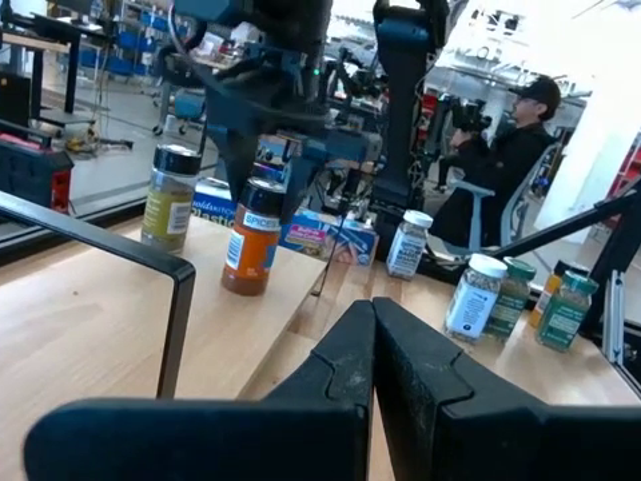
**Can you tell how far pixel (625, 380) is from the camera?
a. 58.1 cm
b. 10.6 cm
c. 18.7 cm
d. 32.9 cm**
a. 58.1 cm

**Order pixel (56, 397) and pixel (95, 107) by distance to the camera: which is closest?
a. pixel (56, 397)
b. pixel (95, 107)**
a. pixel (56, 397)

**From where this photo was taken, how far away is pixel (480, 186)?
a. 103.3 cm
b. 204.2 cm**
b. 204.2 cm

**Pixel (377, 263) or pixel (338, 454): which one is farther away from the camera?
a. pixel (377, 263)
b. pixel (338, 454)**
a. pixel (377, 263)

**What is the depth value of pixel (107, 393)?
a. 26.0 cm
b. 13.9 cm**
a. 26.0 cm

